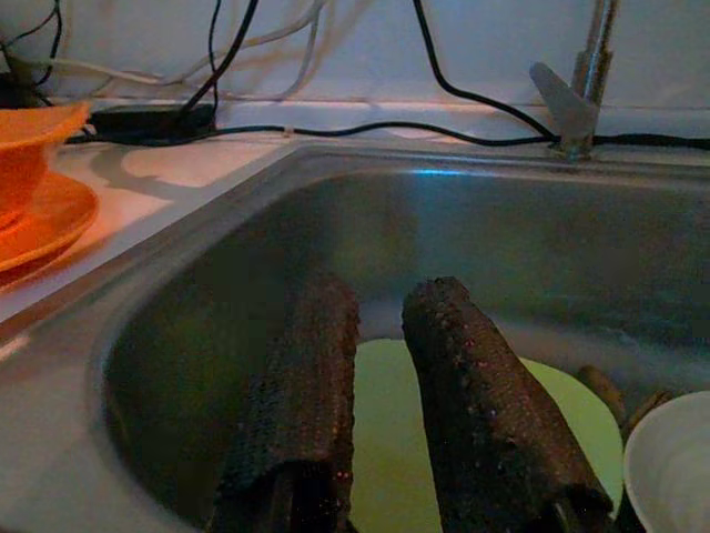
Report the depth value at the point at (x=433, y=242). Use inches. 16.3 inches.
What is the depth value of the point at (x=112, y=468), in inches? 5.3 inches.
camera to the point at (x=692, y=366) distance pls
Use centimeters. 37.4 centimeters.
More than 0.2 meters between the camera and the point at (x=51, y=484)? No.
